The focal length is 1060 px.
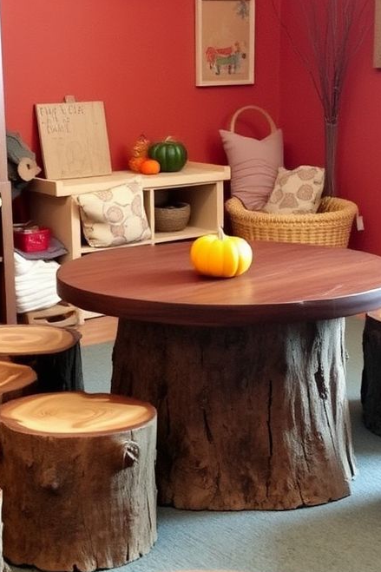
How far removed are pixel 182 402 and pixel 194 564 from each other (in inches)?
19.2

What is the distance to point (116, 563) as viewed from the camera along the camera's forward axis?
2760mm

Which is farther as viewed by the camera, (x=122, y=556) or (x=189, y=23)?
(x=189, y=23)

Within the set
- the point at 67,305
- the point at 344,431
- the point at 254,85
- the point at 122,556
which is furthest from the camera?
the point at 254,85

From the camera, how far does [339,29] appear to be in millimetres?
5786

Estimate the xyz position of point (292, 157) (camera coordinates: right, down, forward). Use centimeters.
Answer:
(61, -77, 628)

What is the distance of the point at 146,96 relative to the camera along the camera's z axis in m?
5.71

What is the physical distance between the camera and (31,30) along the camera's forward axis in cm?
522

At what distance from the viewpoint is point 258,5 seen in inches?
239

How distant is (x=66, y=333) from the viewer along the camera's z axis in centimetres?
347

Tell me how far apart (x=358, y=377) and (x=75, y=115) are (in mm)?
2063

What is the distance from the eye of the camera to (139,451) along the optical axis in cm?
270

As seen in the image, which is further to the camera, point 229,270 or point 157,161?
point 157,161

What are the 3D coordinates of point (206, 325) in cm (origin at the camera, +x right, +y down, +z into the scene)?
(4, 10, 279)

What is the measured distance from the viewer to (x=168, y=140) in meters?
5.63

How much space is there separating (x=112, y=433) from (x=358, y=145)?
3.57 meters

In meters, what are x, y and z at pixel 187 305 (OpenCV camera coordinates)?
(-0.01, 0.05, 2.79)

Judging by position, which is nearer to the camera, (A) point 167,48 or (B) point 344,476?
(B) point 344,476

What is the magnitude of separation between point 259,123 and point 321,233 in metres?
1.03

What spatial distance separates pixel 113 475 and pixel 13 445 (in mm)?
259

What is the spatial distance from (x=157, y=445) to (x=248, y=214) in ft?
8.40

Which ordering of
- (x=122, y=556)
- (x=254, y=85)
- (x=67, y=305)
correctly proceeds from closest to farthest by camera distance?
1. (x=122, y=556)
2. (x=67, y=305)
3. (x=254, y=85)

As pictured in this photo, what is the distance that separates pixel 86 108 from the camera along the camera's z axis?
17.8 feet
